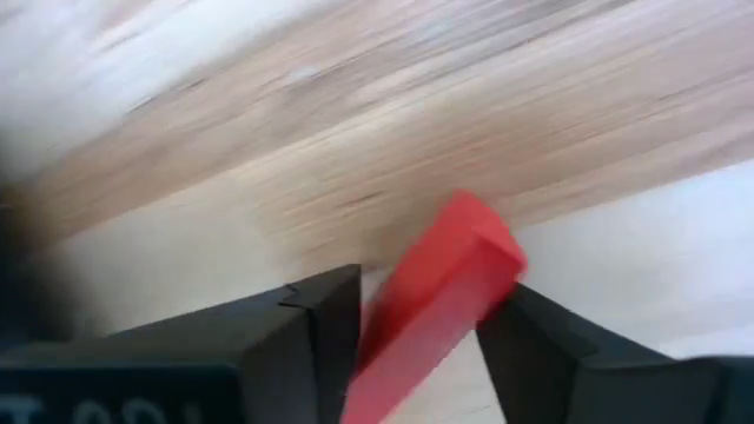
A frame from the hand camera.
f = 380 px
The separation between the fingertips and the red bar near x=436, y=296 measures 0.029 m.
